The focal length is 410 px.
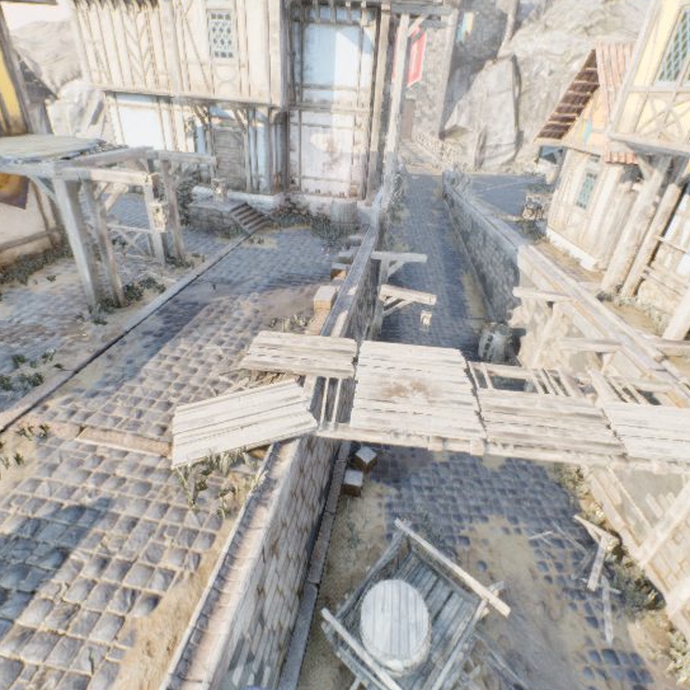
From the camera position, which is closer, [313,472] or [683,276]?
[313,472]

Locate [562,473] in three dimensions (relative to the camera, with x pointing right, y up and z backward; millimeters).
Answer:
(5404, -3169, -10096)

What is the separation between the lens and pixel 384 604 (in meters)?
5.74

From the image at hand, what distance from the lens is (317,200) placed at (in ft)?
51.3

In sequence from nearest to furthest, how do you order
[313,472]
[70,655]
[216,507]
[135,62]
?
[70,655] < [216,507] < [313,472] < [135,62]

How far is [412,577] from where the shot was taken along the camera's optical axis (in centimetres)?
695

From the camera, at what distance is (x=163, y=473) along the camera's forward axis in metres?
5.60

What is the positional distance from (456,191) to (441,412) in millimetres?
19216

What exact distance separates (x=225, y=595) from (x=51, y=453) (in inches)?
133

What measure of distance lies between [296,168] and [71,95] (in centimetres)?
4696

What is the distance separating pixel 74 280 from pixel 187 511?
8115mm

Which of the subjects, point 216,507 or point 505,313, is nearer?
point 216,507

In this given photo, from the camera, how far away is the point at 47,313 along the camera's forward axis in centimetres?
896

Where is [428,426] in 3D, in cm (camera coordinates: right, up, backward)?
(129, -124, -626)

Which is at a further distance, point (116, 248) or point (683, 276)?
point (116, 248)

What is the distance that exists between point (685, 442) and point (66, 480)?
9013 mm

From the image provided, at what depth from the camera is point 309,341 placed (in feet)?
26.8

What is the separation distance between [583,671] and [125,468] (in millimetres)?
7918

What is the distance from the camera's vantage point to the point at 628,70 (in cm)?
918

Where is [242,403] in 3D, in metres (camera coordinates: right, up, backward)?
(-1.65, -0.93, -6.61)

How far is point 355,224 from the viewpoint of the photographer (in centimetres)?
1507

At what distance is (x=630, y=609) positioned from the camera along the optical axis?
24.1 feet

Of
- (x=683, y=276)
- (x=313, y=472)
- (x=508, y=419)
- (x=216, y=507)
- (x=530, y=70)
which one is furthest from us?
(x=530, y=70)
